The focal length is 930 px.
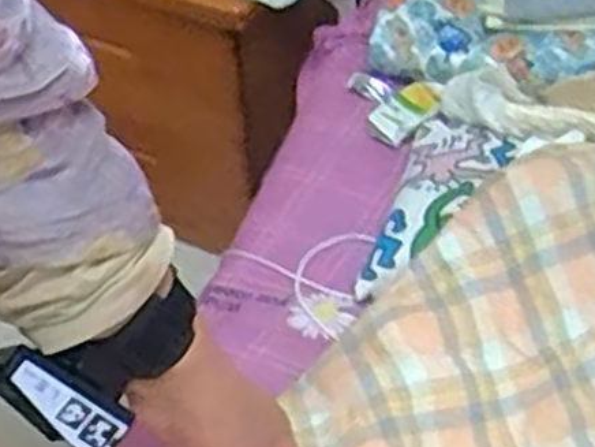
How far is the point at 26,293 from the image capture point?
44.3 cm

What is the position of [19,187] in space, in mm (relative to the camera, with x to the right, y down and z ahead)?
(-110, -14, 402)

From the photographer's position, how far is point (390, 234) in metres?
0.895

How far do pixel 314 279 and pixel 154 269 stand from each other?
465mm

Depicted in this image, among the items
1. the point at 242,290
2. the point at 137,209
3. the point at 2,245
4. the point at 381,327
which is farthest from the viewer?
the point at 242,290

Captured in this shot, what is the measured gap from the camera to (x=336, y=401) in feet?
2.467

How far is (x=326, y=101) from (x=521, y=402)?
1.607 ft

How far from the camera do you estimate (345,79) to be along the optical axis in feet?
3.621

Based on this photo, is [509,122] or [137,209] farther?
[509,122]

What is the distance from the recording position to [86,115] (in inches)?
17.25

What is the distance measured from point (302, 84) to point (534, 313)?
506 mm

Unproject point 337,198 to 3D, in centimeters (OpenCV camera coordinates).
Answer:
(4.3, -2.5, 98.1)

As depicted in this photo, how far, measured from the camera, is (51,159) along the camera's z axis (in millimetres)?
412

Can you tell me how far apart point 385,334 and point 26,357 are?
36.4cm

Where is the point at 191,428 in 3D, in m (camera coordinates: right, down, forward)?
(-0.056, 0.112, 0.517)

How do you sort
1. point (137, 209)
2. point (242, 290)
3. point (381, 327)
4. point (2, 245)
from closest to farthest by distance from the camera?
1. point (2, 245)
2. point (137, 209)
3. point (381, 327)
4. point (242, 290)

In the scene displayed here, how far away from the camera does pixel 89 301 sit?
1.447 feet

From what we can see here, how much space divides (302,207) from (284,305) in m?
0.135

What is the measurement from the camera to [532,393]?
0.749m

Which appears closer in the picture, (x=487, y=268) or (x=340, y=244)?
(x=487, y=268)

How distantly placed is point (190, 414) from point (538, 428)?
13.29 inches

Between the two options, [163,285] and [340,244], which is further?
[340,244]

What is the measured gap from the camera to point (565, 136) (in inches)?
36.00
